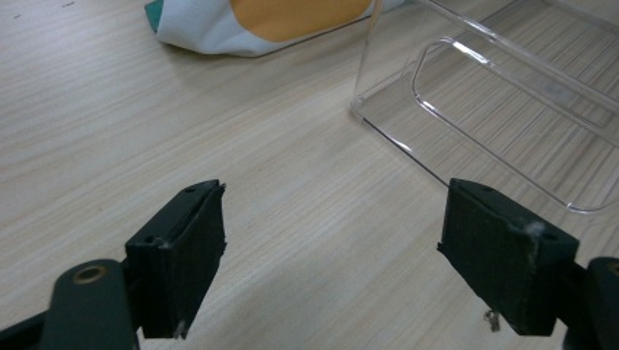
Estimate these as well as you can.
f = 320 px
### The spot at pixel 514,271 or the spot at pixel 66,258, which one's closer? Reply in plain English.
The spot at pixel 514,271 is closest.

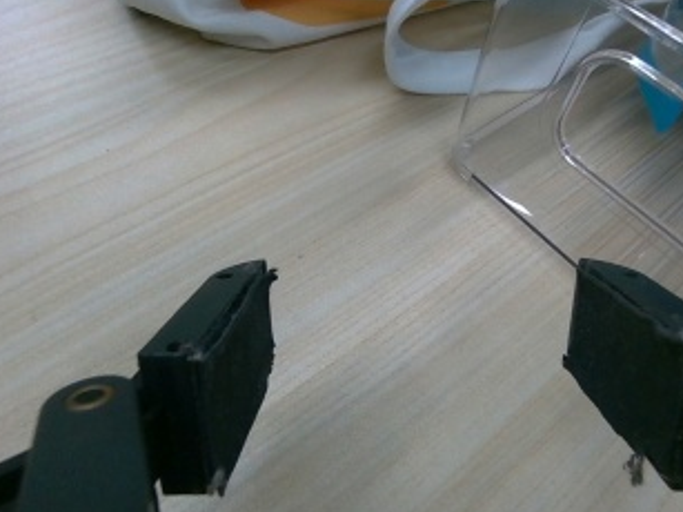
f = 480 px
### The spot at pixel 96,172 or the spot at pixel 312,76, which one's closer? Reply in plain English.
The spot at pixel 96,172 is closest.

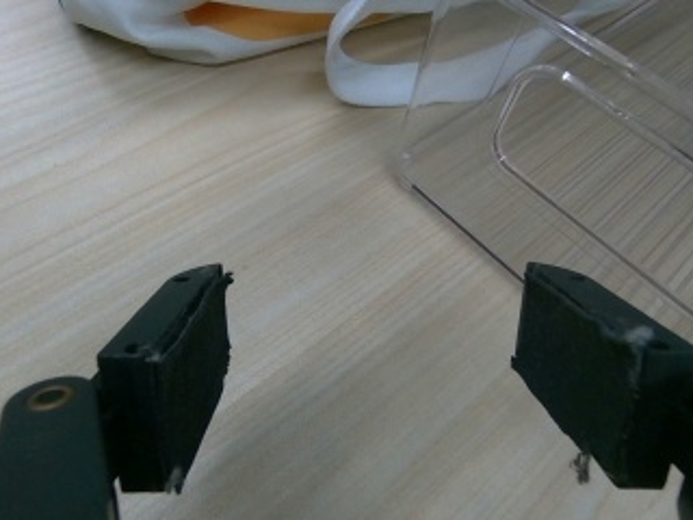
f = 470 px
### The spot at pixel 382,484 or the spot at pixel 94,98, which one's closer? Reply in plain English.
The spot at pixel 382,484 is closest.

